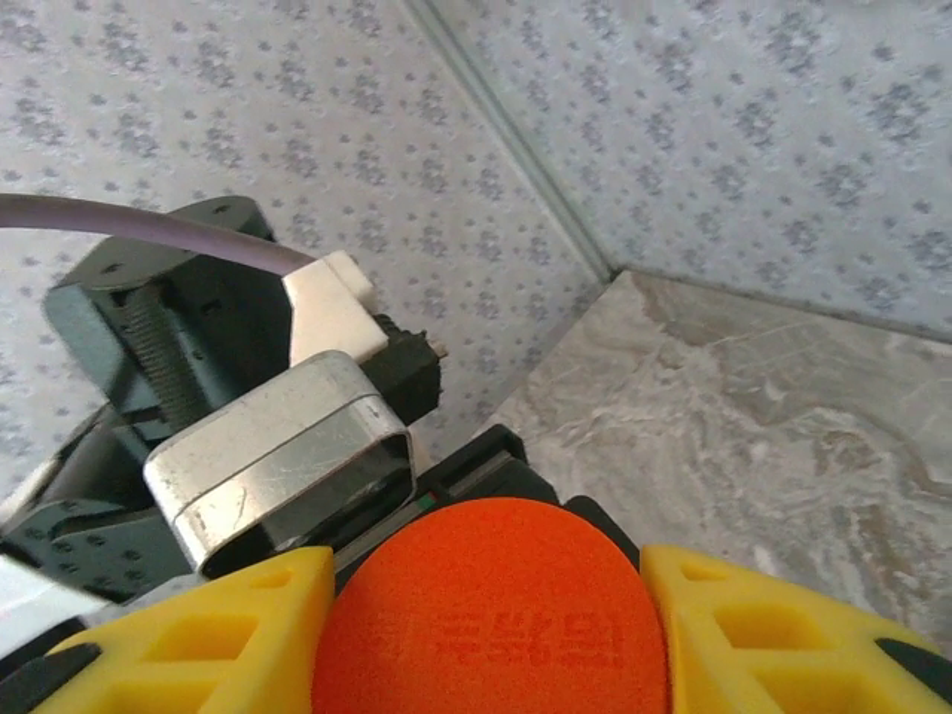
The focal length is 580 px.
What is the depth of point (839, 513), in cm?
47.1
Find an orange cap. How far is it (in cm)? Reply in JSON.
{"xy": [497, 606], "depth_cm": 8.2}
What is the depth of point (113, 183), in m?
0.631
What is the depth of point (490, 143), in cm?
80.6
